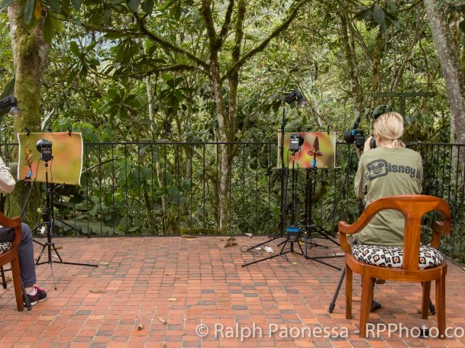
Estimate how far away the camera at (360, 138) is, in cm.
457.0
